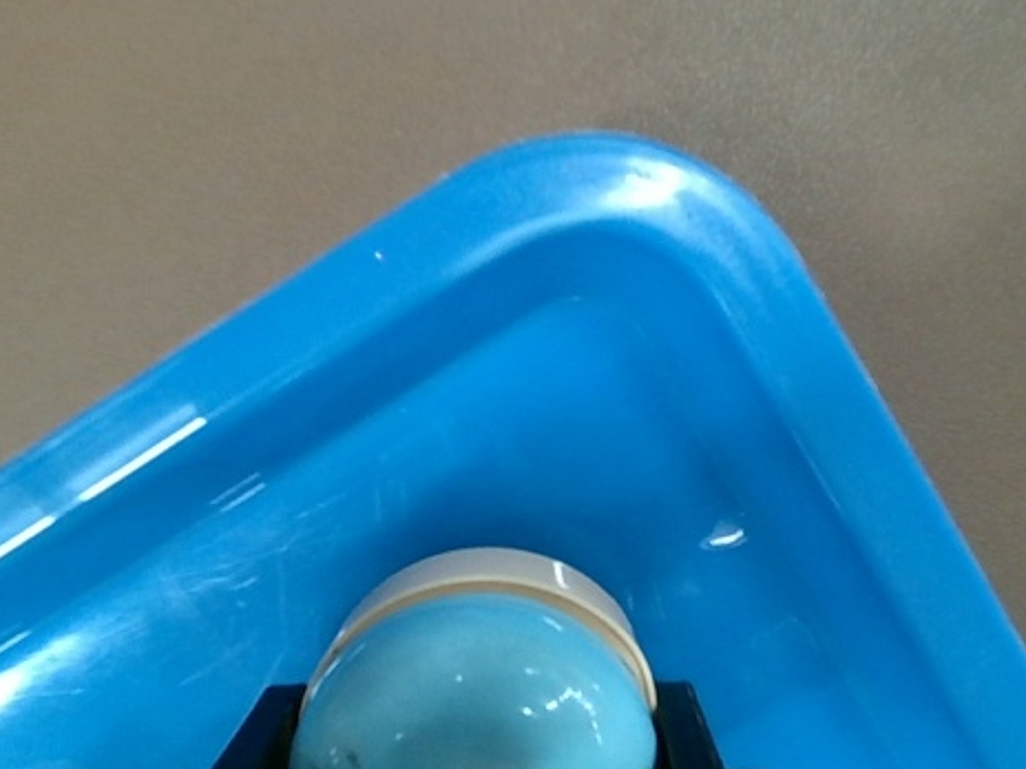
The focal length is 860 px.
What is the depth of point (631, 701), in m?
0.128
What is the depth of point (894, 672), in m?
0.148
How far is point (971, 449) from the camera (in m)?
0.162
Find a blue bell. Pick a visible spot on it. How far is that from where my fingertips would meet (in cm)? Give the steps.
Where the fingertips would meet: pixel (477, 719), depth ≈ 16.4 cm
Blue bell: pixel (478, 748), depth ≈ 11.7 cm
Forward = object depth - fingertip depth = 11.7 - 16.4 = -4.7 cm
Right of the fingertips ≈ 0.3 cm
Down from the fingertips ≈ -1.3 cm
Total distance = √(forward² + right² + down²) = √((-4.7)² + 0.3² + (-1.3)²) = 4.9 cm
